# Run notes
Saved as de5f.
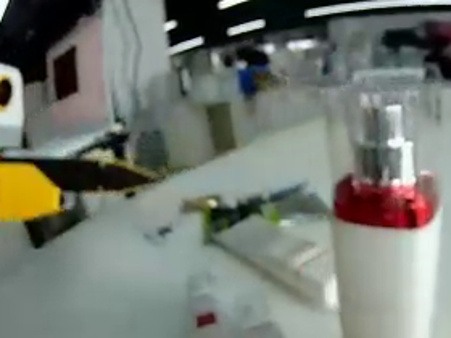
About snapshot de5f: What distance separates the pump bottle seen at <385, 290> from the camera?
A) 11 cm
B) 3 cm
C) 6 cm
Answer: A) 11 cm
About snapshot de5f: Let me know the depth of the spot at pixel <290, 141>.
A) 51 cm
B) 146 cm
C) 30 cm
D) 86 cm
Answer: D) 86 cm
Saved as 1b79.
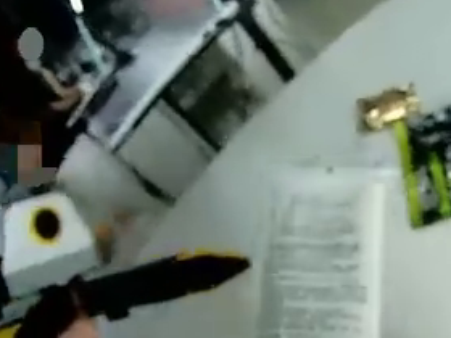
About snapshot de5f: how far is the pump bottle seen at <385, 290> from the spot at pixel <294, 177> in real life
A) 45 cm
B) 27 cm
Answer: A) 45 cm
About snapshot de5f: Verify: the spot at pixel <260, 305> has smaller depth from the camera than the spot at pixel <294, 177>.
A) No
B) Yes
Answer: B) Yes
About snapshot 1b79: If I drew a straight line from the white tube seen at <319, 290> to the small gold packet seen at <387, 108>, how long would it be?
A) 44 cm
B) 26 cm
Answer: B) 26 cm
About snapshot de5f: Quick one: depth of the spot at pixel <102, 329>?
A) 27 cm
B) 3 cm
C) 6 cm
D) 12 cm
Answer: A) 27 cm
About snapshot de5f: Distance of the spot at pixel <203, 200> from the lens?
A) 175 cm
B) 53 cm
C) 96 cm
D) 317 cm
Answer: B) 53 cm
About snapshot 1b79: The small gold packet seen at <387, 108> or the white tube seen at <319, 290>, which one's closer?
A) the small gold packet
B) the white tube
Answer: B) the white tube
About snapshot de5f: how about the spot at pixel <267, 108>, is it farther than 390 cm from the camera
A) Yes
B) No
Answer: B) No
